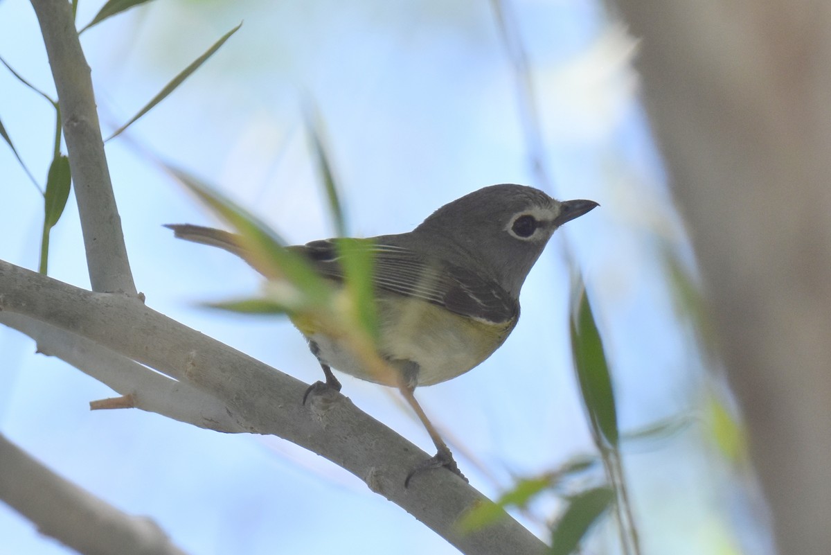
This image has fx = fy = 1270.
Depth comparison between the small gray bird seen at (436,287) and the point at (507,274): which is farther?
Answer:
the point at (507,274)
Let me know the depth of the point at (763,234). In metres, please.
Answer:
0.217 metres
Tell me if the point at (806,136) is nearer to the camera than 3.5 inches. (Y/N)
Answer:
N
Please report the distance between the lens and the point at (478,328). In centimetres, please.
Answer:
34.6 centimetres
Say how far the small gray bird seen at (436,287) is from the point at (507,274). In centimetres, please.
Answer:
7.2 centimetres
